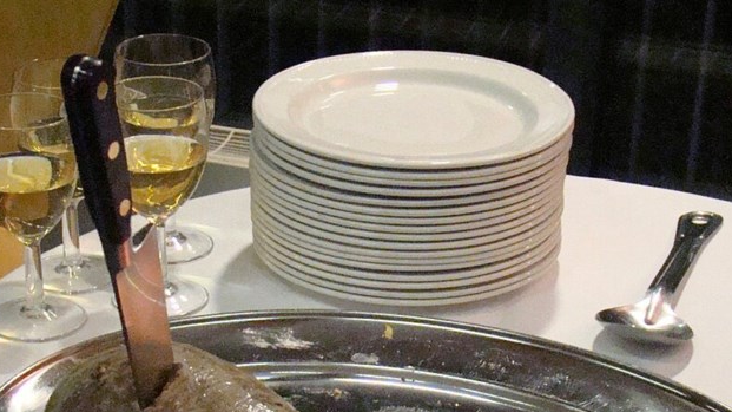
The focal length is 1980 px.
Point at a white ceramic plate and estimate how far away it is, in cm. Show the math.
Pixel: (414, 110)
Opposite edges: (254, 105), (572, 112)
Apparent size = √((572 − 254)² + (112 − 105)²) = 318 px
Physical size ≈ 19.8 cm
Distance from the camera = focal length × physical size / apparent size = 1980 × 19.8 / 318 = 123.3 cm
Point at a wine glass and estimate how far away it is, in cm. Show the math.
Pixel: (26, 198)
Opposite edges: (14, 92), (40, 340)
Apparent size = √((40 − 14)² + (340 − 92)²) = 249 px
Physical size ≈ 13.8 cm
Distance from the camera = focal length × physical size / apparent size = 1980 × 13.8 / 249 = 109.7 cm
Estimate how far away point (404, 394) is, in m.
1.062
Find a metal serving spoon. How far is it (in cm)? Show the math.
Pixel: (666, 287)
Opposite edges: (635, 338), (710, 213)
Apparent size = √((710 − 635)² + (338 − 213)²) = 146 px
Physical size ≈ 8.4 cm
Distance from the camera = focal length × physical size / apparent size = 1980 × 8.4 / 146 = 113.9 cm
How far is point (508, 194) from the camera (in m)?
1.148
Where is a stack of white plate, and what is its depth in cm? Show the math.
Pixel: (408, 176)
Opposite edges: (250, 176), (564, 174)
Apparent size = √((564 − 250)² + (176 − 174)²) = 314 px
Physical size ≈ 18.4 cm
Distance from the camera = focal length × physical size / apparent size = 1980 × 18.4 / 314 = 116.0 cm
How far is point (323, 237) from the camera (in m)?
1.153
